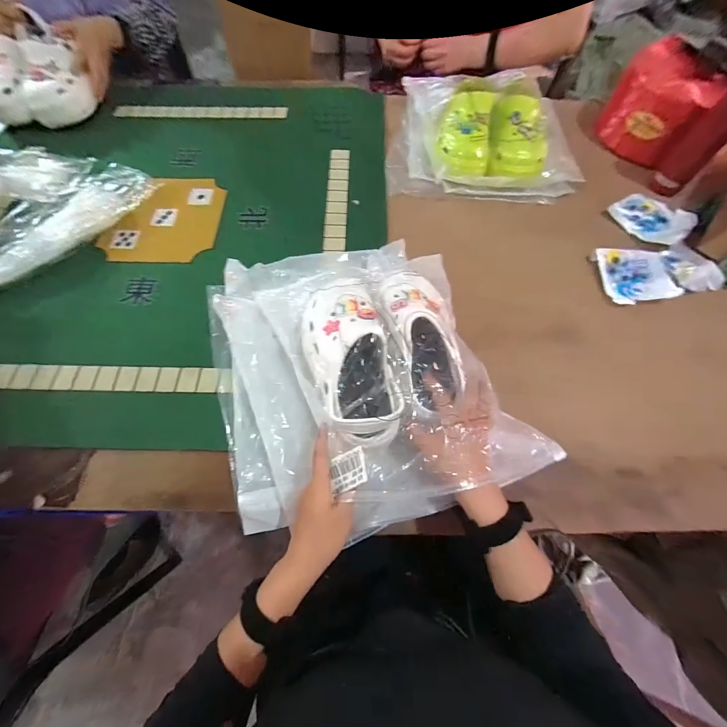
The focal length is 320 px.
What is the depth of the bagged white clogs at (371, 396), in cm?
44.4
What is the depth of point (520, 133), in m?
0.62
